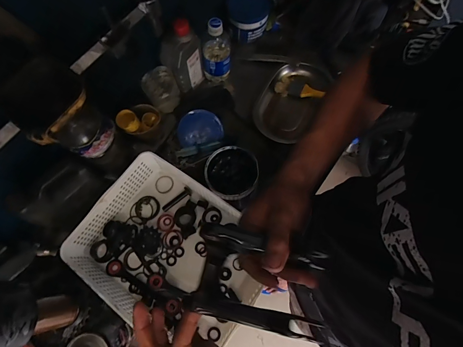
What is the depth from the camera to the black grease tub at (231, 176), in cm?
58.4
